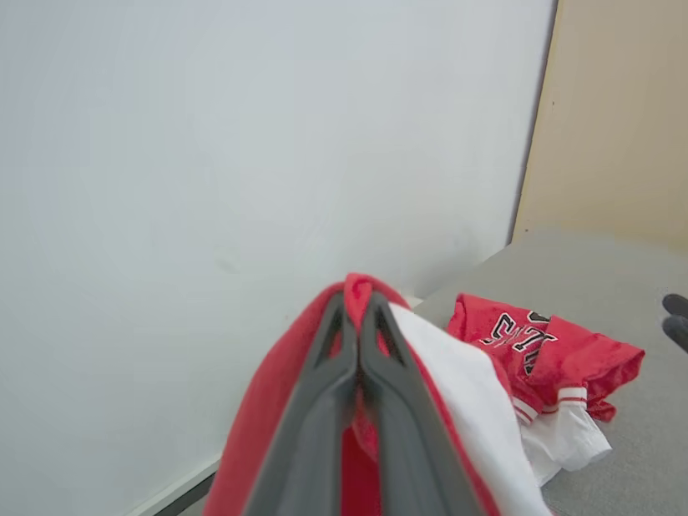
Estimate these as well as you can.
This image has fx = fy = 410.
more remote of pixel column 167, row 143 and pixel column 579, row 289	pixel column 579, row 289
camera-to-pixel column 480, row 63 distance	45 inches
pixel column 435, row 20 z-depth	37 inches
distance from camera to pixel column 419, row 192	41 inches
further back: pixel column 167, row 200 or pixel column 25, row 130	pixel column 167, row 200
